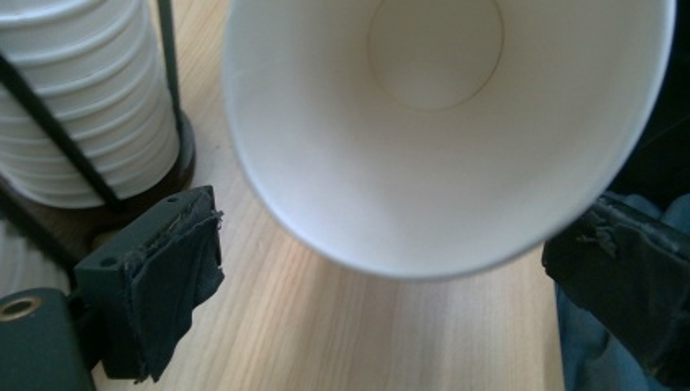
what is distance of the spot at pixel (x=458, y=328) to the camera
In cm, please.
Somewhere near 22.1 cm.
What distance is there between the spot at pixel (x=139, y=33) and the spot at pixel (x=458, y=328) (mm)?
It's about 230 mm.
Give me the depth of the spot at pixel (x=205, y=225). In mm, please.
Depth: 83 mm.
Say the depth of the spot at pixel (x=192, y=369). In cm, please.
The spot at pixel (x=192, y=369) sits about 17.6 cm away.
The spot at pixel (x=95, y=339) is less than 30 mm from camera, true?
No
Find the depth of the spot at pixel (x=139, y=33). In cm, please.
Roughly 14.4 cm from the viewpoint.
